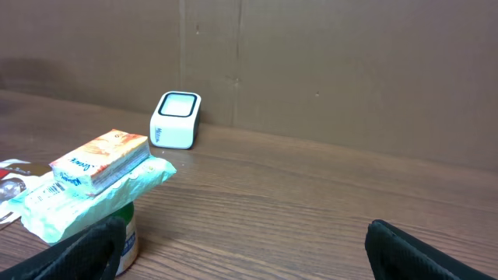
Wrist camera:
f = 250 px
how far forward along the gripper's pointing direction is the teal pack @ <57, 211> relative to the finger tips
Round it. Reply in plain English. The axial distance from the jaws to the teal pack @ <57, 211> is 9 centimetres.
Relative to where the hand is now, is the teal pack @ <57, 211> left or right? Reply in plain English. Relative to my fingers, the teal pack @ <57, 211> is on my left.
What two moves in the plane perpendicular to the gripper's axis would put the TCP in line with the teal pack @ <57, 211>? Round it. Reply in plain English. To center the teal pack @ <57, 211> on the tool axis, the gripper moves 16 centimetres to the left and 7 centimetres down.
